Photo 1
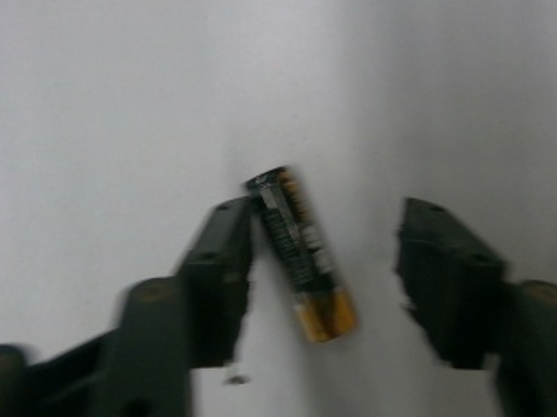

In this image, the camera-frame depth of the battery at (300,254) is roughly 10.4 cm.
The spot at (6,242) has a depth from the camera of 12.1 cm.
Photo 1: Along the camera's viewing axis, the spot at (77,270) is 12.0 cm out.
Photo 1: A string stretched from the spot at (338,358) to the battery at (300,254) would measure 3.8 cm.
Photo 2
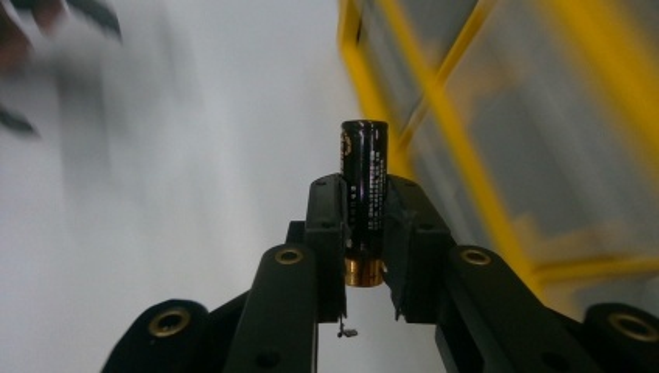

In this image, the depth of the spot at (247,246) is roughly 28.7 cm.
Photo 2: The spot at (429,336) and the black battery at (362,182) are 22.2 cm apart.
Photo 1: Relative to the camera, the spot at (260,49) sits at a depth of 11.4 cm.
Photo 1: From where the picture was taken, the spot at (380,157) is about 11.3 cm away.
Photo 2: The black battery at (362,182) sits 10.0 cm from the camera.
